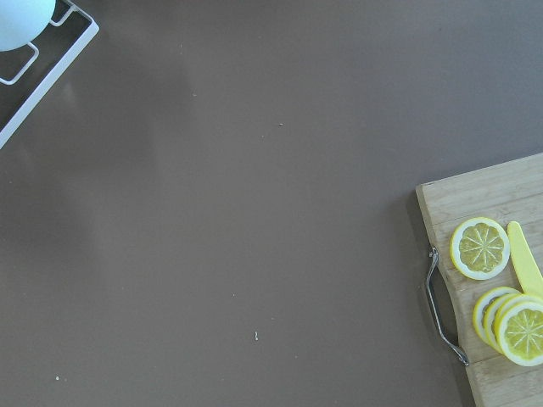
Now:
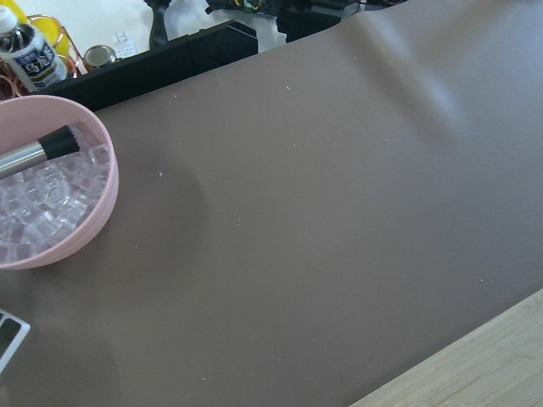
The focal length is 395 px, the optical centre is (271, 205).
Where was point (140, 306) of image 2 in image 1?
[220, 33]
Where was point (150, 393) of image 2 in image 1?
[221, 124]
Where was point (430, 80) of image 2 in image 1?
out of view
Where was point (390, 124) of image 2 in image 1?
out of view
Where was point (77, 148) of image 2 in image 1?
out of view
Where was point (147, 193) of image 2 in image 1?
out of view
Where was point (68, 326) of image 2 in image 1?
[138, 36]
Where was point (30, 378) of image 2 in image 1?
[93, 80]
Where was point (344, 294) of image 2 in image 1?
[447, 76]
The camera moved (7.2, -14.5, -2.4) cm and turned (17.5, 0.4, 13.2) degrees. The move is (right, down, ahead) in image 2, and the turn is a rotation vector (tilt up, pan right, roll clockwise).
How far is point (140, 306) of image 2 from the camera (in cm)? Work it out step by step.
Same point in image 1: (220, 33)
Lens distortion: small
Corrected for the turn = (220, 33) rotated by (-17.5, -0.4, -13.2) degrees = (199, 177)
Disparity in y = 177 - 306 = -129 px
Pixels from centre = 177 - 205 = -28 px
Depth = (focal length × move down - pixels from centre × move ahead) / disparity = (395 × (-14.5) - (-28) × (-2.4)) / (-129) = (-5727.5 - 67.2) / (-129) = -5794.7 / (-129) = 44.9 cm
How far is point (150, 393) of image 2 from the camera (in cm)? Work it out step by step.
Same point in image 1: (221, 124)
Lens distortion: small
Corrected for the turn = (221, 124) rotated by (-17.5, -0.4, -13.2) degrees = (216, 259)
Disparity in y = 259 - 393 = -134 px
Pixels from centre = 259 - 205 = 54 px
Depth = (focal length × move down - pixels from centre × move ahead) / disparity = (395 × (-14.5) - 54 × (-2.4)) / (-134) = (-5727.5 - (-129.6)) / (-134) = -5597.9 / (-134) = 41.8 cm
